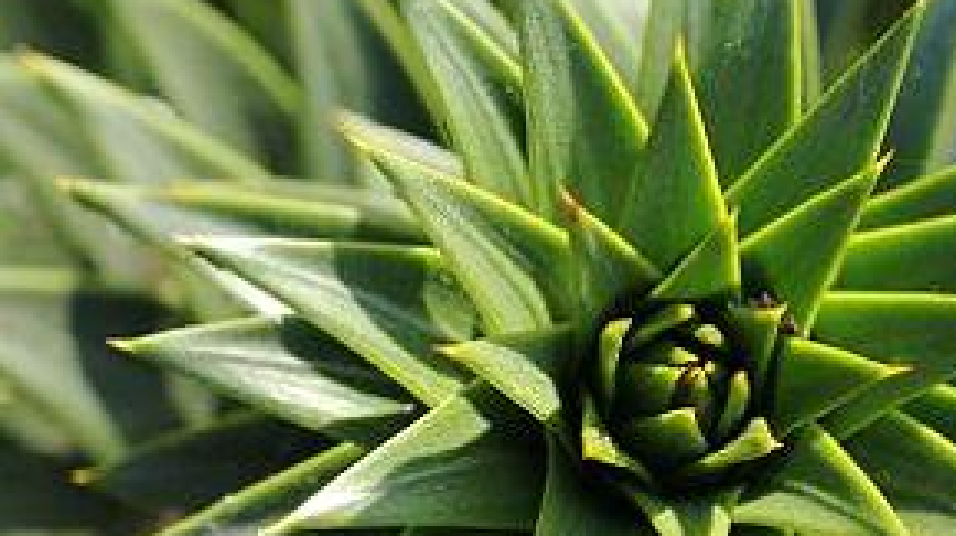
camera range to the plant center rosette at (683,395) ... 332 millimeters
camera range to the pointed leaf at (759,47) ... 339 millimeters
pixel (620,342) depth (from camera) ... 332 millimeters
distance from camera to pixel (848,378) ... 325 millimeters
